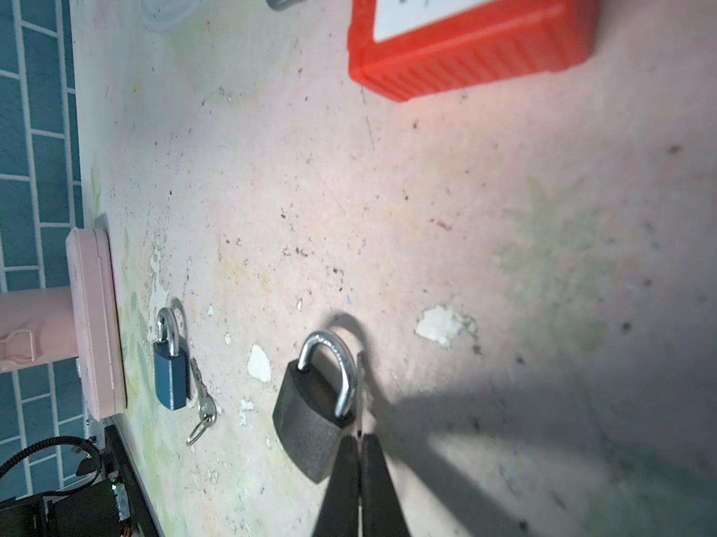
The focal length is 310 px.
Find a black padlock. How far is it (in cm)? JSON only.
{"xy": [313, 415], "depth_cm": 10.6}
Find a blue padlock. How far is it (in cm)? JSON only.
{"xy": [171, 359], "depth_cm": 20.7}
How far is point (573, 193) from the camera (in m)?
0.063
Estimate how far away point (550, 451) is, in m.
0.070
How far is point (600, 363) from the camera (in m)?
0.062
